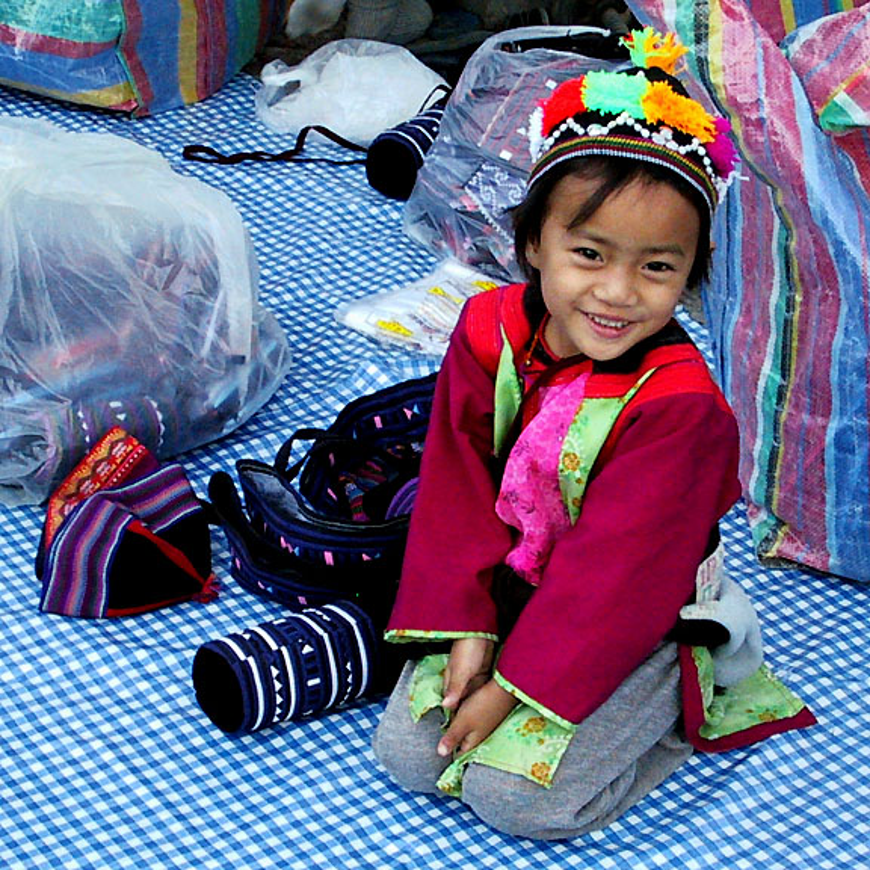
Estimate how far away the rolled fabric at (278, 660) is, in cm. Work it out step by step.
Edges: (197, 702), (387, 648)
Actual size ≈ 22.7 cm
Size in the image = √((387 − 197)² + (702 − 648)²) = 198 px
Focal length ≈ 1610 px
Distance = focal length × actual size ÷ size in the image = 1610 × 22.7 ÷ 198 = 184.6 cm
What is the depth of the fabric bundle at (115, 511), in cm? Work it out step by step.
Edges: (119, 428), (119, 617)
Actual size ≈ 24.0 cm
Size in the image = 617 − 428 = 189 px
Distance = focal length × actual size ÷ size in the image = 1610 × 24.0 ÷ 189 = 204.4 cm
